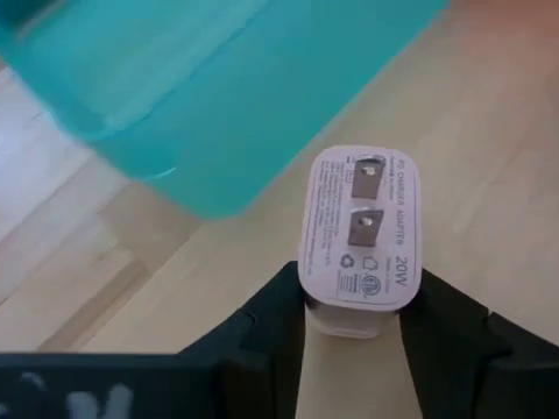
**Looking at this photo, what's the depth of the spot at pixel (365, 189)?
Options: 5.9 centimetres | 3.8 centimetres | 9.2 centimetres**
9.2 centimetres

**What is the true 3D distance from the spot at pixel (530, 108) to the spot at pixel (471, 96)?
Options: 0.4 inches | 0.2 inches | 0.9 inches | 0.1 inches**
0.9 inches

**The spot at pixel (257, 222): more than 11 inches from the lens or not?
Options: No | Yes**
No

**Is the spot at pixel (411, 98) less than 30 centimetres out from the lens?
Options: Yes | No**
Yes

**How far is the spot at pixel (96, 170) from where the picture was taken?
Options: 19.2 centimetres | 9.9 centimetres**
19.2 centimetres

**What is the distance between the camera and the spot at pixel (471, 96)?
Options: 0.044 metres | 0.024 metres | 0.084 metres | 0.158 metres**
0.158 metres

